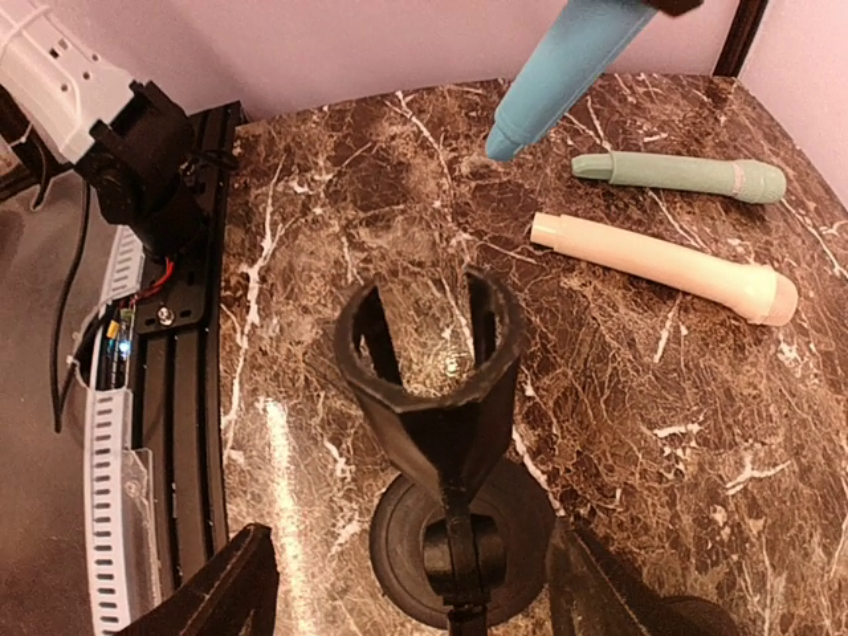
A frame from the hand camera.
Tell me the sideways distance I'd have to cover to line up with the green microphone seen at (746, 179). Roughly is fine. Use a full sentence. Taken left-right from the claw, the green microphone seen at (746, 179) is located 13 inches to the right.
Should you shift left or right to be lined up with the beige microphone seen at (761, 294)? Use a full sentence. Relative to the gripper, the beige microphone seen at (761, 294) is on the right.
how far ahead along the gripper direction is the green microphone seen at (746, 179)
Roughly is fine. Use a full sentence. In the gripper's forward direction, the gap from the tips to the green microphone seen at (746, 179) measures 12 inches.
Would a 10 inches advance of the TCP along its approach vector fall short of the beige microphone seen at (761, 294)? No.
